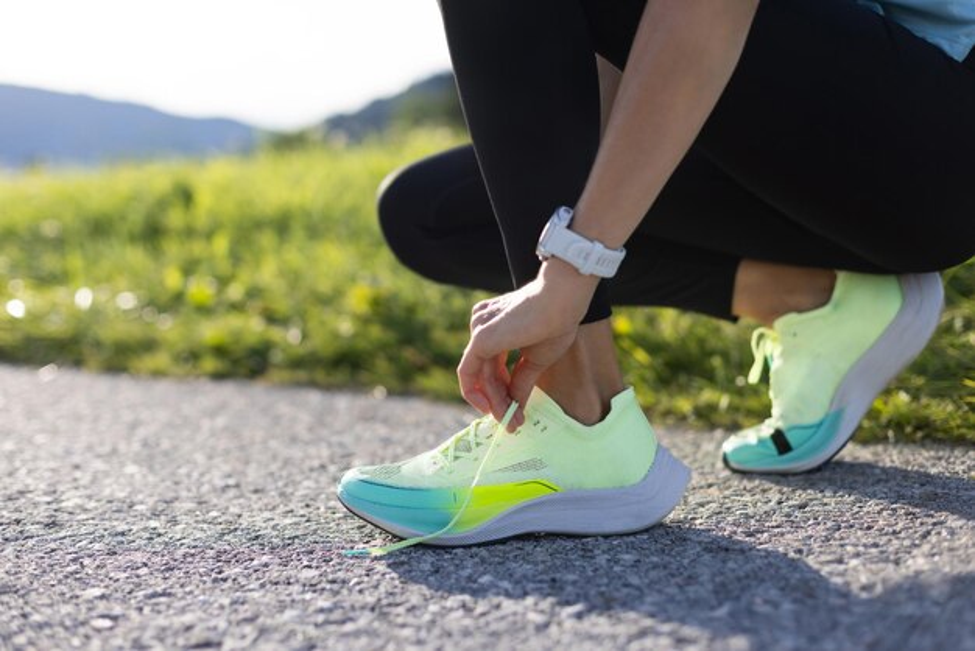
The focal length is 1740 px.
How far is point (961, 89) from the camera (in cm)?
144.8
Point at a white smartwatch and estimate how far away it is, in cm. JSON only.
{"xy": [577, 248], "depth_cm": 127.5}
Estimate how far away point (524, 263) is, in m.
1.362
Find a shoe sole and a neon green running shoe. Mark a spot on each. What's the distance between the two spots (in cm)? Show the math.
Shoe sole: pixel (575, 508), depth ≈ 139.9 cm
Neon green running shoe: pixel (525, 478), depth ≈ 139.4 cm
Gap in the image plane ≈ 4.7 cm
Depth gap = 139.9 − 139.4 = 0.5 cm
Distance = √(gap in the image plane² + depth gap²) = √(4.7² + 0.5²) = 4.7 cm
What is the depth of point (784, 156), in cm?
144.2
